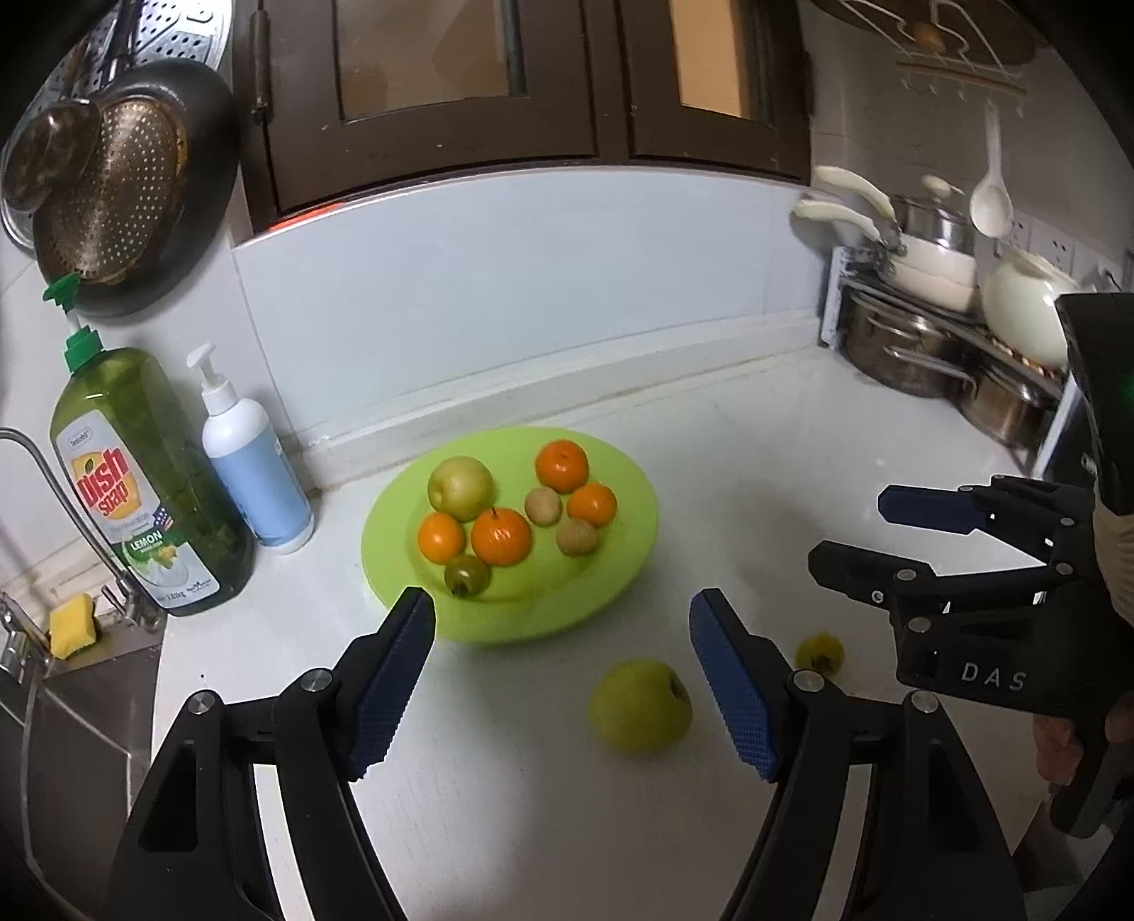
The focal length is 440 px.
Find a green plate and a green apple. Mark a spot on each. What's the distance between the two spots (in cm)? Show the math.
Green plate: at (549, 593), depth ≈ 27.1 cm
Green apple: at (639, 711), depth ≈ 17.3 cm
Difference in the image plane ≈ 5.3 cm
Depth difference = 27.1 − 17.3 = 9.8 cm
Distance = √(difference in the image plane² + depth difference²) = √(5.3² + 9.8²) = 11.1 cm
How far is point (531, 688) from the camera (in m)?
0.229
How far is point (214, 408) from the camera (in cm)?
24.1
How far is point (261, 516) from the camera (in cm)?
28.9
